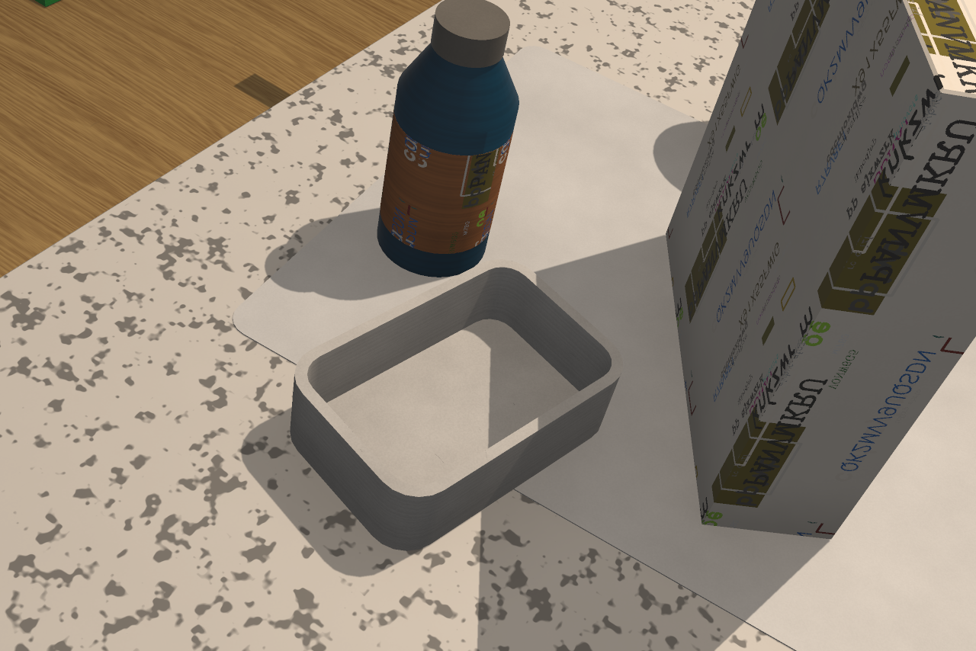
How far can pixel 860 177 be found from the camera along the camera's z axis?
0.353 meters

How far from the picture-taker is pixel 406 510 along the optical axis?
0.411 meters

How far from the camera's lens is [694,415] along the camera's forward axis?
490mm

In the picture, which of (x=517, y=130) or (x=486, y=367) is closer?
(x=486, y=367)

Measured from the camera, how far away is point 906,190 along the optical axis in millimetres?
334

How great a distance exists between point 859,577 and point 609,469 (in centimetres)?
10.6

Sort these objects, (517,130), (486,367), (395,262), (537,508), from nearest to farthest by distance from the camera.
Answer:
(537,508) → (486,367) → (395,262) → (517,130)

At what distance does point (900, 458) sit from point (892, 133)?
212 millimetres

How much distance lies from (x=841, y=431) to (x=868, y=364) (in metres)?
0.036

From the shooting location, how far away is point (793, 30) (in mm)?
430

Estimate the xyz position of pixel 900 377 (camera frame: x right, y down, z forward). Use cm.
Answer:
(13.9, 1.8, 39.4)

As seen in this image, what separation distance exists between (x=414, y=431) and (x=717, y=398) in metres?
0.121

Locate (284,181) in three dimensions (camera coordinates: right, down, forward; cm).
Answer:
(-9.7, -6.9, 55.6)

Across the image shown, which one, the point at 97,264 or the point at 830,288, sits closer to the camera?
the point at 830,288

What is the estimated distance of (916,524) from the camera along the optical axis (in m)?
0.480

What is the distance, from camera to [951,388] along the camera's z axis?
21.18 inches

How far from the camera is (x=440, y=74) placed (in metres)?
0.463
